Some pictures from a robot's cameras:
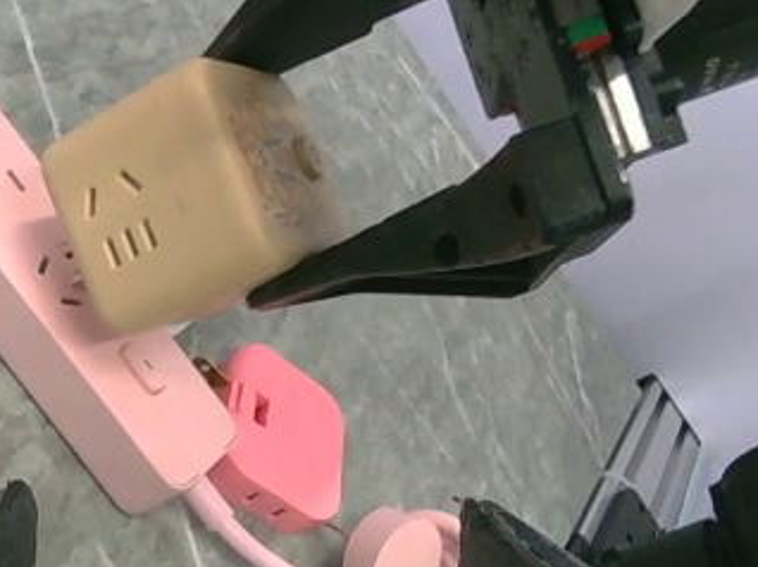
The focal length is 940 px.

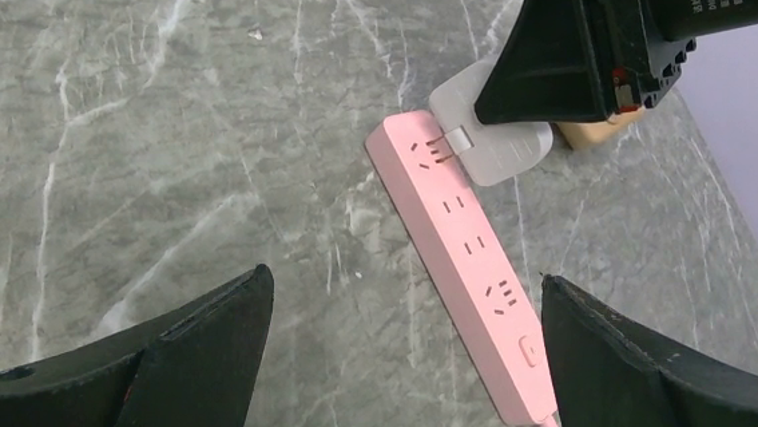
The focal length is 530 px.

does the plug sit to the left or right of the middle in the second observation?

Right

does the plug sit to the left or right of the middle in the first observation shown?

Left

